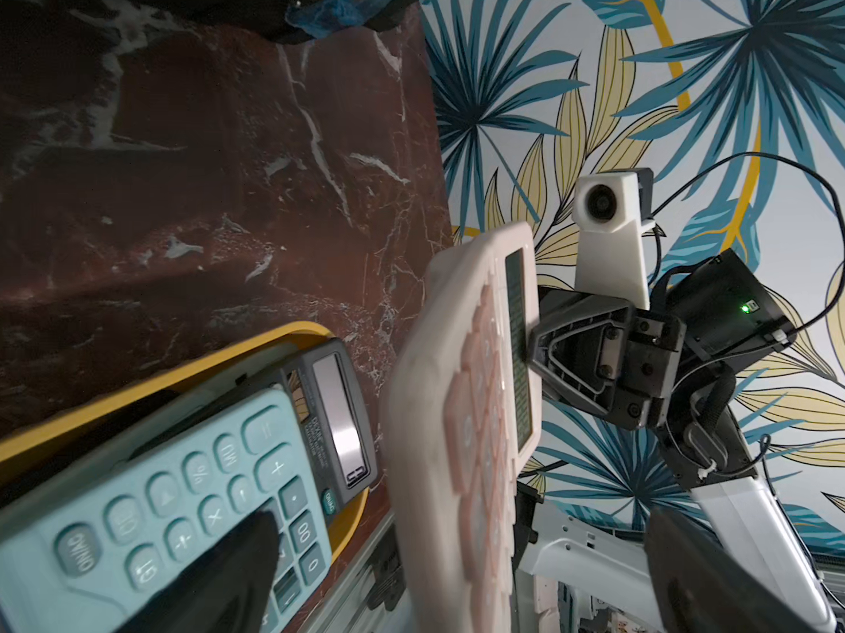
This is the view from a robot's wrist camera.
end effector approach offset of the storage box at (x=90, y=407) ... 6.2 centimetres
left/right shift for the storage box at (x=90, y=407) ... Left: 15.3 centimetres
